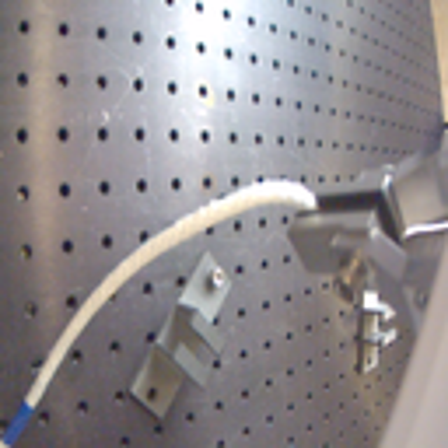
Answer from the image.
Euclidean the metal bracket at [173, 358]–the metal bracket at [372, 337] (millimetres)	242
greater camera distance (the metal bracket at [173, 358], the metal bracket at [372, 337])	metal bracket at [372, 337]
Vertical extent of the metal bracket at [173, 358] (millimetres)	28
